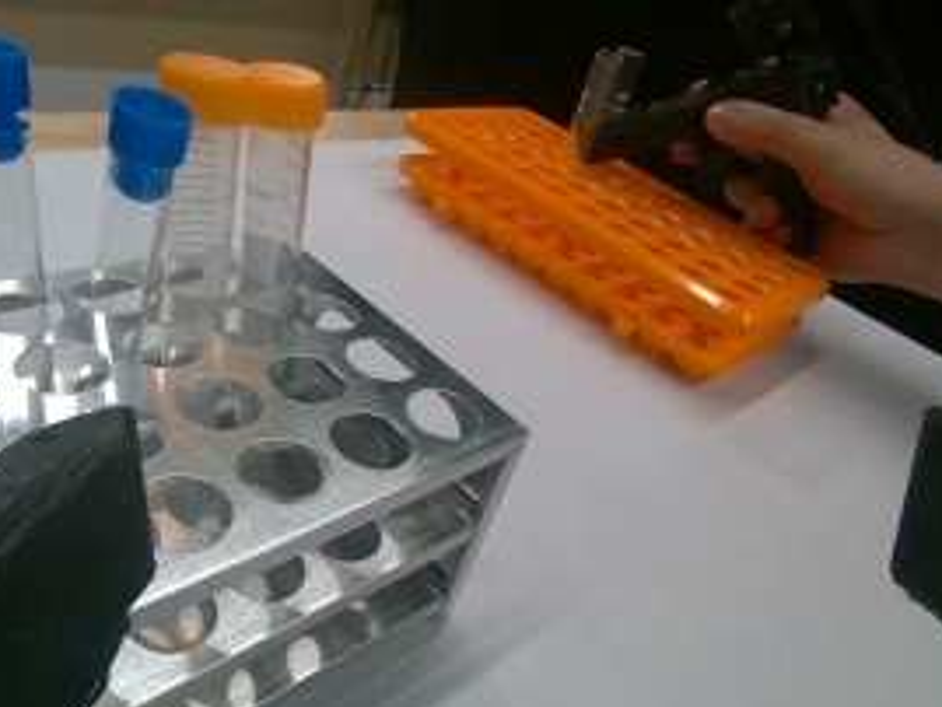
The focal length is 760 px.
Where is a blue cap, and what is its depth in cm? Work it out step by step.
Pixel: (148, 131)
Opposite edges: (150, 89), (150, 201)
Apparent size = 201 - 89 = 112 px
Actual size: about 2.3 cm
Depth = focal length * actual size / apparent size = 760 * 2.3 / 112 = 15.6 cm
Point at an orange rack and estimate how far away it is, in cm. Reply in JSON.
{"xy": [695, 288], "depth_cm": 36.7}
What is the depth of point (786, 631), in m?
0.268
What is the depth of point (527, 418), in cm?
32.7
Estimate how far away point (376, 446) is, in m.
0.174
